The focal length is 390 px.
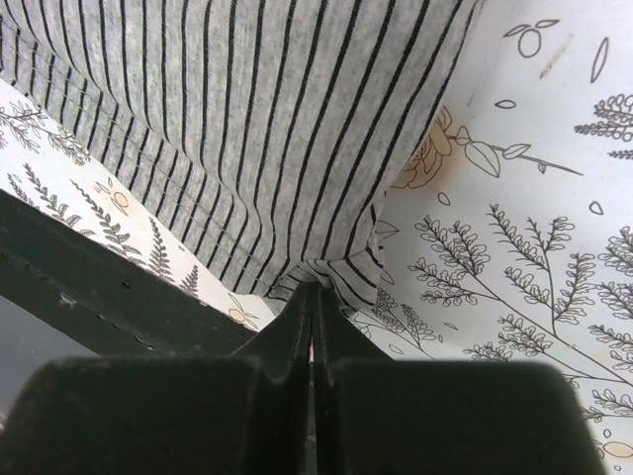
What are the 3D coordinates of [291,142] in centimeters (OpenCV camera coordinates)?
(-0.7, -2.9, 11.3)

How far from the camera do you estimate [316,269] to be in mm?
134

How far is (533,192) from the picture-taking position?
102mm

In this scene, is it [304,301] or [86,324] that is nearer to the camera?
[304,301]

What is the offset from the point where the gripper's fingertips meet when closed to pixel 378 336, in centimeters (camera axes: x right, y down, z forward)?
(2.6, 1.9, 0.7)

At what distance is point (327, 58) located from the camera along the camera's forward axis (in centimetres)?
9.7

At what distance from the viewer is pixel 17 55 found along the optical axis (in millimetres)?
141

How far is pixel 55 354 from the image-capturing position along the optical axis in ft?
1.025

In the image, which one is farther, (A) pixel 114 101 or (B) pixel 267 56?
(A) pixel 114 101

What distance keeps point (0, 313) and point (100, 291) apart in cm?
15.7

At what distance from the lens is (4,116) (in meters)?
0.168

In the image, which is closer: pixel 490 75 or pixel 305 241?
pixel 490 75

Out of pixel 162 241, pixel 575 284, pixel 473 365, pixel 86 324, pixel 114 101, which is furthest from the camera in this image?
pixel 86 324

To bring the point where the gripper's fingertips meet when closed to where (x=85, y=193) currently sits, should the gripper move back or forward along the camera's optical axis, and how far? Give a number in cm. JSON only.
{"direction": "forward", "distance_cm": 2.8}

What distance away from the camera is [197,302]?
0.628 ft

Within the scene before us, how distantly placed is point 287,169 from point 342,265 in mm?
36

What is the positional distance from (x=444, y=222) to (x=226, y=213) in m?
0.076

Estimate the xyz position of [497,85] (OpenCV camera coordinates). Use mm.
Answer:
(43, -37, 92)

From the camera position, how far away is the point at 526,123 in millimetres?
94

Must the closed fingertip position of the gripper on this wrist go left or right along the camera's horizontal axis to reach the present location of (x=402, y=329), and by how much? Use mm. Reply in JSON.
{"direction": "right", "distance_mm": 34}

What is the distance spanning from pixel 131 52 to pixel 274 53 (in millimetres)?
50

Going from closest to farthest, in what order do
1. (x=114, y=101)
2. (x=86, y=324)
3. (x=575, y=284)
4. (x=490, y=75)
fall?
1. (x=490, y=75)
2. (x=575, y=284)
3. (x=114, y=101)
4. (x=86, y=324)

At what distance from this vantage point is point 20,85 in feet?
0.487

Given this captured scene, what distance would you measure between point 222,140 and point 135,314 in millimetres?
145

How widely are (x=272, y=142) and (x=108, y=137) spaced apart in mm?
73

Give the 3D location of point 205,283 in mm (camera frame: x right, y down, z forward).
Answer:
(-52, 19, 180)

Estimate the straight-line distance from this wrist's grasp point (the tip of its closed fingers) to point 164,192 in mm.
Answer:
69
